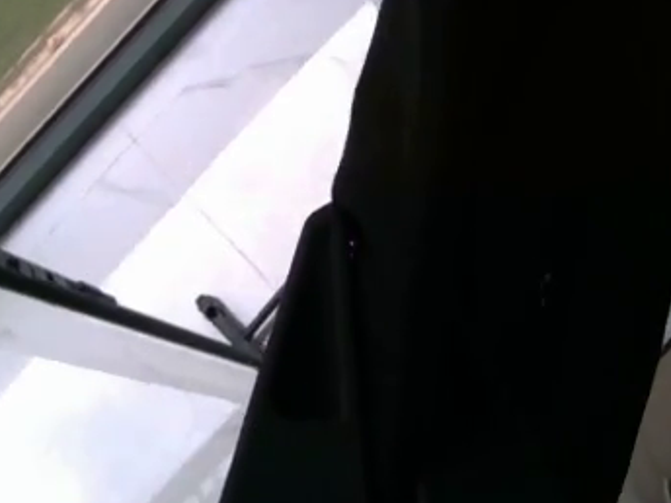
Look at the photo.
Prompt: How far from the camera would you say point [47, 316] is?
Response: About 90.4 centimeters from the camera.

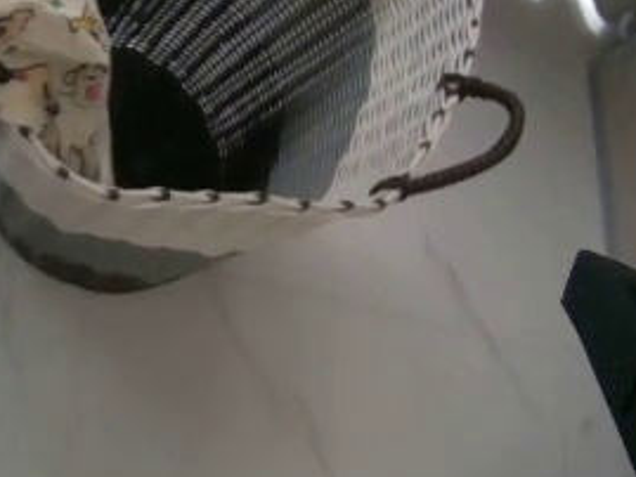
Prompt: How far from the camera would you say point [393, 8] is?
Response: About 86.9 centimeters from the camera.

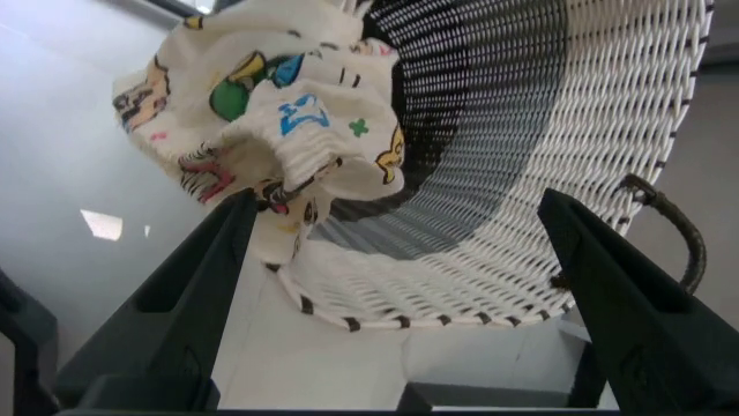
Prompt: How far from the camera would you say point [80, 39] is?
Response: About 49.9 centimeters from the camera.

